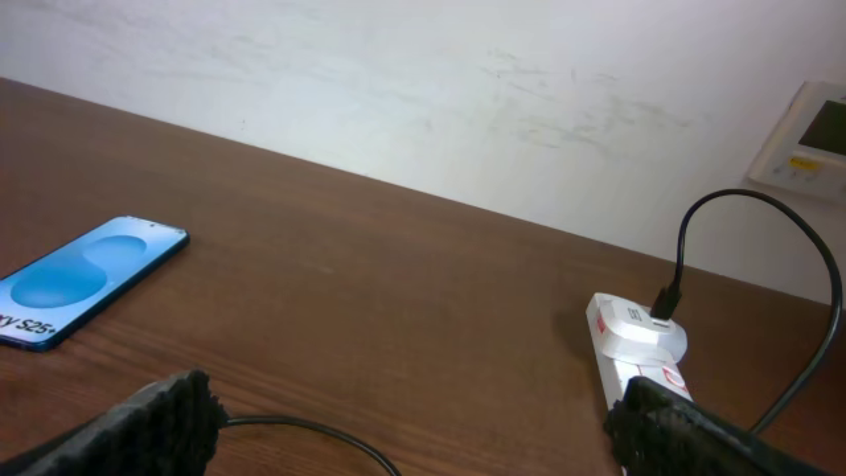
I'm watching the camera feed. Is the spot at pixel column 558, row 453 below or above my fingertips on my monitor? below
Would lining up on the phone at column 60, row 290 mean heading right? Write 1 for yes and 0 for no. 0
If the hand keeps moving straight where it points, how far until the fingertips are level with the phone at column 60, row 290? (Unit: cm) 19.1 cm
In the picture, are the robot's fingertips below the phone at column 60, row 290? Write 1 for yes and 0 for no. 1
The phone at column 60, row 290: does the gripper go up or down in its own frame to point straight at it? down
